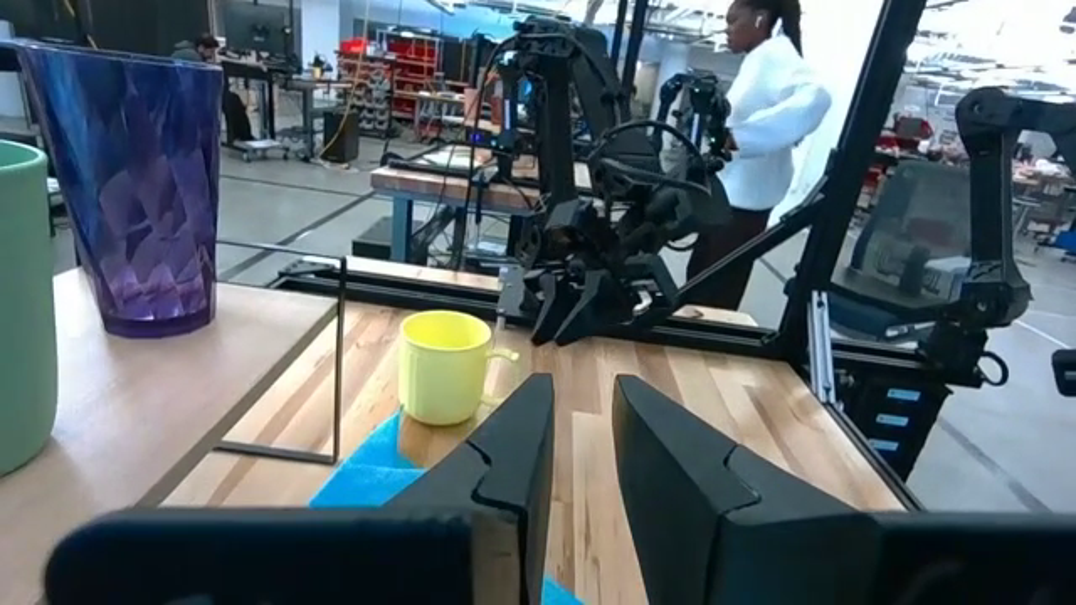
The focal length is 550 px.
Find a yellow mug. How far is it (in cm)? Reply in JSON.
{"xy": [434, 363], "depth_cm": 49.5}
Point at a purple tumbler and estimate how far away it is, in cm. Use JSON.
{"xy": [128, 106], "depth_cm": 27.3}
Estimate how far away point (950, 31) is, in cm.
439.7
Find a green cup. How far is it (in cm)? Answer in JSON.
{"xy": [27, 318], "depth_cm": 20.3}
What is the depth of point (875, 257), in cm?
279.4
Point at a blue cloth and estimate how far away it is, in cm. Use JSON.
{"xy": [375, 473], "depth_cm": 36.1}
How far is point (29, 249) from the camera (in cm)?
19.6
